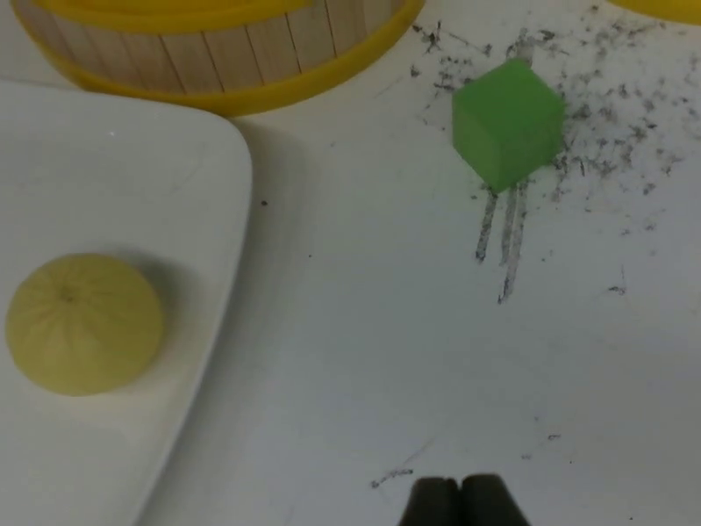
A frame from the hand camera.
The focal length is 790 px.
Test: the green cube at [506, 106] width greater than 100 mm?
No.
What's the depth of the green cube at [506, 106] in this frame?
I'd say 325 mm.
